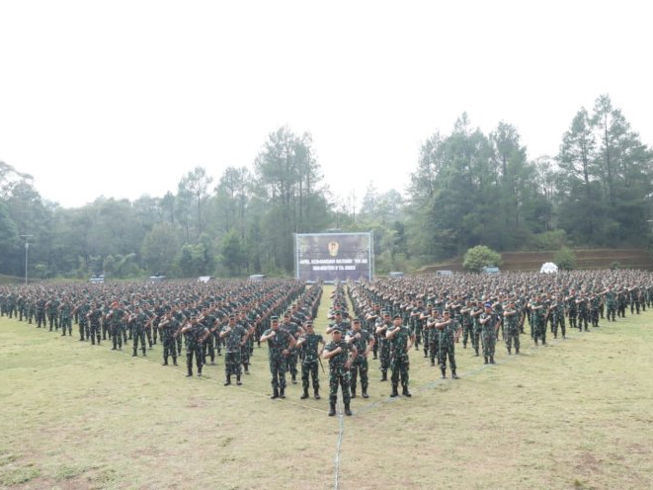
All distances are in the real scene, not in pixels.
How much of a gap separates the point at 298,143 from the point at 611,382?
65.8 metres

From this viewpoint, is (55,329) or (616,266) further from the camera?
(616,266)

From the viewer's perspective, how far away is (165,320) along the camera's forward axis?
1494 cm

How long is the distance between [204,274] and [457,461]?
67.2 m

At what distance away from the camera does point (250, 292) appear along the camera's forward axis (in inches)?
1123

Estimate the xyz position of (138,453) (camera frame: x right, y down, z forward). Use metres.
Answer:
(-2.89, 3.22, 7.99)

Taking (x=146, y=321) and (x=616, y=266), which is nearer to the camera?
(x=146, y=321)

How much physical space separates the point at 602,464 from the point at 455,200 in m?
62.0

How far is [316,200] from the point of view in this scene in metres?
73.2

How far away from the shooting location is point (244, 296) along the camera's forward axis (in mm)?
25920

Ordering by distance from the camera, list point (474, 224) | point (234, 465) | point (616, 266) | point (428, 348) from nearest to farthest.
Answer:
point (234, 465)
point (428, 348)
point (616, 266)
point (474, 224)

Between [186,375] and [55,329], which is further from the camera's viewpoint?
[55,329]

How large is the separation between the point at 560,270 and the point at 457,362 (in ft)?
148

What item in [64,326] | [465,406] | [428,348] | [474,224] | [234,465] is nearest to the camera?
[234,465]

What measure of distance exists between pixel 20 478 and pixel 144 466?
1641 mm

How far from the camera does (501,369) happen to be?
13.4 meters

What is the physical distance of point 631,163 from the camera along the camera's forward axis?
66893mm

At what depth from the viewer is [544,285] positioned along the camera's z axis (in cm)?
2621

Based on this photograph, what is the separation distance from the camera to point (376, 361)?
15.4m

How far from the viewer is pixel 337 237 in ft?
170

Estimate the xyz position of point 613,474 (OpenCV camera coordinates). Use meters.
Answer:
(3.76, 3.00, 6.71)

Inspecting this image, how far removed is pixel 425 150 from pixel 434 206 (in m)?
13.4

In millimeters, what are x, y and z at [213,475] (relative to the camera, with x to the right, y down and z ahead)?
(-1528, 3131, 7020)
